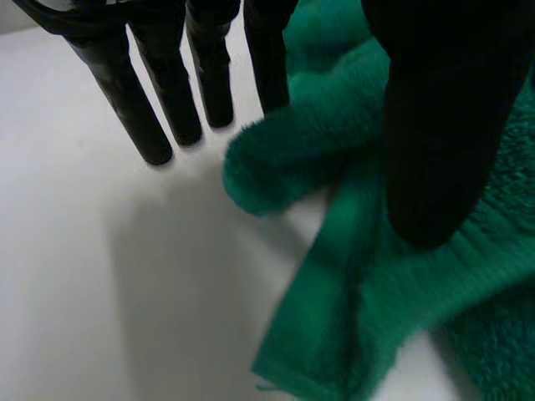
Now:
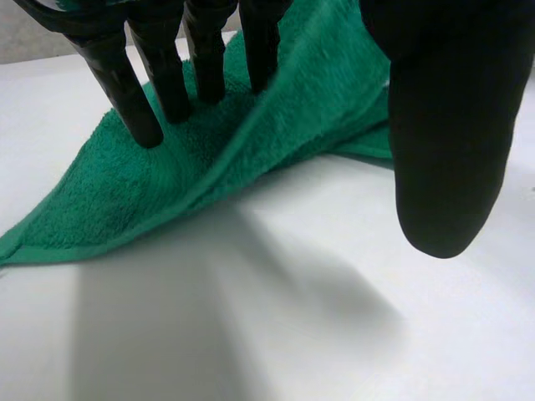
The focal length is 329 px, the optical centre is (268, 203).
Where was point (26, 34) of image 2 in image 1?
out of view
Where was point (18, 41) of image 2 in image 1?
out of view
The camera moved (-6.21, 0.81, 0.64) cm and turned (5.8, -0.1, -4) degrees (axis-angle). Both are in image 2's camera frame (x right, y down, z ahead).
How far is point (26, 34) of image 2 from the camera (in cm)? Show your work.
Same point in image 1: out of view, so can't triangulate
Depth by eye ~ 56.0 cm
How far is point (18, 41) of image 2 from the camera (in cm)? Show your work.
Same point in image 1: out of view, so can't triangulate
Depth by eye ~ 55.9 cm
